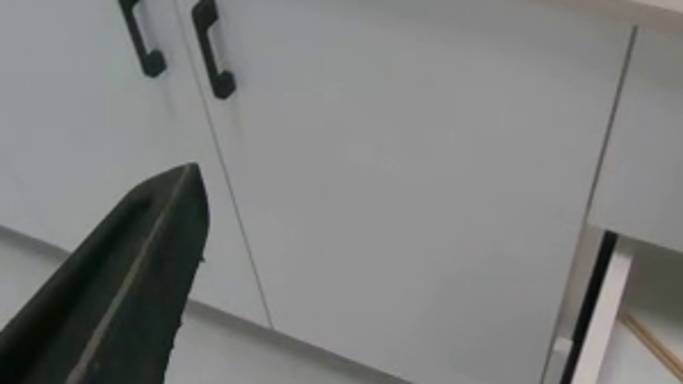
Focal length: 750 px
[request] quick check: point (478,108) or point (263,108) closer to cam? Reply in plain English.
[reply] In this photo, of point (478,108) and point (263,108), the one closer to the camera is point (478,108).
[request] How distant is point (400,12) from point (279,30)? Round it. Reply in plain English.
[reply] Point (279,30) and point (400,12) sit about 12 centimetres from each other.
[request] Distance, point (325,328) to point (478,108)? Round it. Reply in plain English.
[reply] Point (325,328) and point (478,108) are 49 centimetres apart.
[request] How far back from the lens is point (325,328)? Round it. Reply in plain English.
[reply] The camera sees point (325,328) at a depth of 101 centimetres.
